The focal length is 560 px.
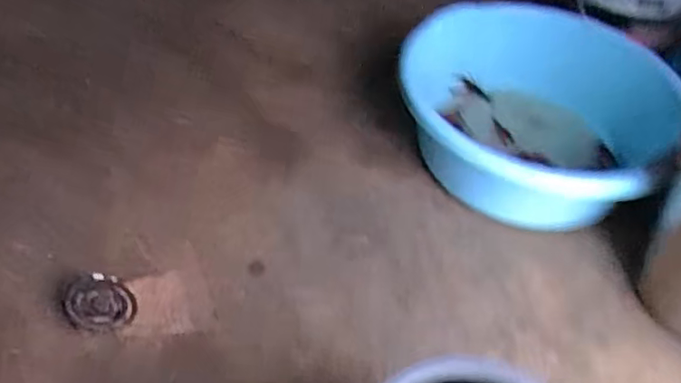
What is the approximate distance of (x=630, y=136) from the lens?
1197mm

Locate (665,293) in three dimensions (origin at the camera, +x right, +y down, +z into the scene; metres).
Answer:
(0.559, 0.176, 0.950)

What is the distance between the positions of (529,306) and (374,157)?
1.350 feet

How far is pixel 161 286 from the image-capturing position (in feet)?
3.034

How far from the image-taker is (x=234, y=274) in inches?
38.27

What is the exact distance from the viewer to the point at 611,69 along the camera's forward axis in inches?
45.48

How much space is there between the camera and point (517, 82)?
1.236 meters

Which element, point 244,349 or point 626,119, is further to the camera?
point 626,119

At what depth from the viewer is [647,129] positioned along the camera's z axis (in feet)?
3.849

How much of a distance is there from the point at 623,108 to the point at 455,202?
0.442m

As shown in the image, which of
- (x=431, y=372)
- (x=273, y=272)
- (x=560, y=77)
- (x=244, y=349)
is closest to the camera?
(x=431, y=372)

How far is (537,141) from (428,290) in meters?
0.524

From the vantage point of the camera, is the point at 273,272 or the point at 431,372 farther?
the point at 273,272

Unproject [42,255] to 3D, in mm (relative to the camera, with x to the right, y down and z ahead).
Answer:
(-508, 109, 973)

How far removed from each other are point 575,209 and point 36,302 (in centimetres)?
89.2

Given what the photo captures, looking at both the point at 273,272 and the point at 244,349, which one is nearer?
the point at 244,349

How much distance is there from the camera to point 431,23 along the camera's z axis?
3.883 ft

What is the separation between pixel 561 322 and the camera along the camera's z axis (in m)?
0.957

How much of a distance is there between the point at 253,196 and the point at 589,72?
0.754m

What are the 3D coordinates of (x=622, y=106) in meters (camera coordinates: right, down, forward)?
(0.604, -0.182, 1.179)

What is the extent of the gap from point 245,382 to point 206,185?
0.412 metres

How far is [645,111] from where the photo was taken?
116.1 cm

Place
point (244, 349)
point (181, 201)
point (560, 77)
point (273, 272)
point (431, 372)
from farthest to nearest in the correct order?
point (560, 77), point (181, 201), point (273, 272), point (244, 349), point (431, 372)
